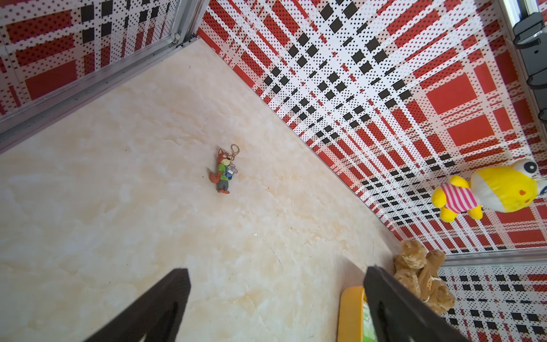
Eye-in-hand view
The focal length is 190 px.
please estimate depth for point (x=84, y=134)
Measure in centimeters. 26 cm.
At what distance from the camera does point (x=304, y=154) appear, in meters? 0.58 m.
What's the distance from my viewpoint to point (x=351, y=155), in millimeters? 642 mm.
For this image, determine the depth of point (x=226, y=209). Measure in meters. 0.35 m.
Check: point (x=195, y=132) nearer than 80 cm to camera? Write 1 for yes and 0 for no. 1
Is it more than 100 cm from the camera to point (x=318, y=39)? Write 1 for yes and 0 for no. 0
